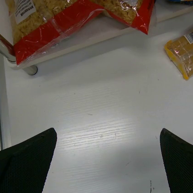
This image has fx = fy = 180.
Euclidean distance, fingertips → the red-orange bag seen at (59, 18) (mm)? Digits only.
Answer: 228
